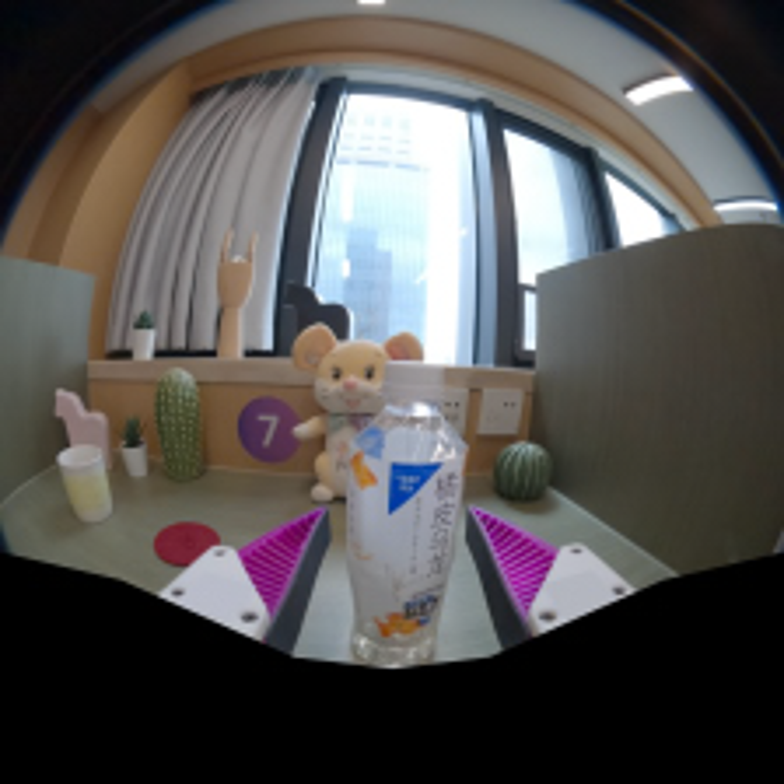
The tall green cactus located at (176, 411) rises 173 mm from the tabletop.
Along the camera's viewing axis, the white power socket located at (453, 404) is 533 mm out.
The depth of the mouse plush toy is 412 mm.
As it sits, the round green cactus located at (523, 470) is 84 mm tall.
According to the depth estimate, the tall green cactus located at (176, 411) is 391 mm from the camera.
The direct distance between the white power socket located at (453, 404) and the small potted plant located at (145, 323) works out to 632 mm.
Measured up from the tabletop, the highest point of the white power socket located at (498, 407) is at 157 mm.
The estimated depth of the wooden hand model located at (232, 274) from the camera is 534 mm.
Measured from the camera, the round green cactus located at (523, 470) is 425 mm away.
